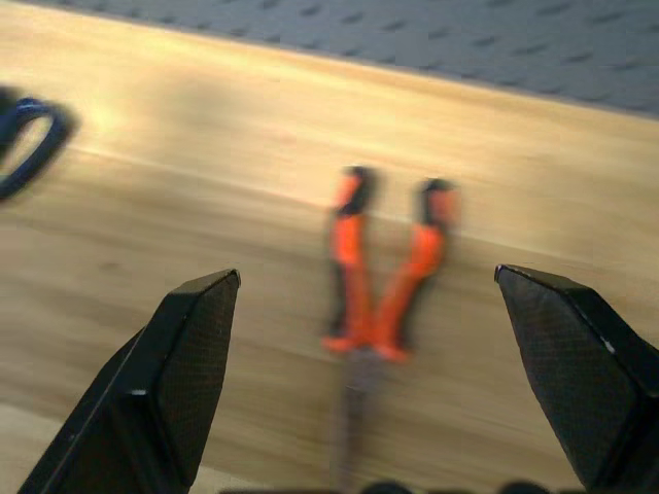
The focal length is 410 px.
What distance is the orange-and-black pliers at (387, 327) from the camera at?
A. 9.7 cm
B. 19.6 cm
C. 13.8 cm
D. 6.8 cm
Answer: B
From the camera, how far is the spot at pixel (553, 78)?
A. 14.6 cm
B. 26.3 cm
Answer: B
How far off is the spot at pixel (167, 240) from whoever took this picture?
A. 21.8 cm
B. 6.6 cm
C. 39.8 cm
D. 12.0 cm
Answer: A
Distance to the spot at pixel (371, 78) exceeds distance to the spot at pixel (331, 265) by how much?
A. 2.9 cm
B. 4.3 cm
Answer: B
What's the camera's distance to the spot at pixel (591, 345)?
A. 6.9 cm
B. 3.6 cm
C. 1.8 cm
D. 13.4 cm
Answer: A
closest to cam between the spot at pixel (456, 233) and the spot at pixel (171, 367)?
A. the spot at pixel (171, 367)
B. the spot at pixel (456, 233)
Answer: A
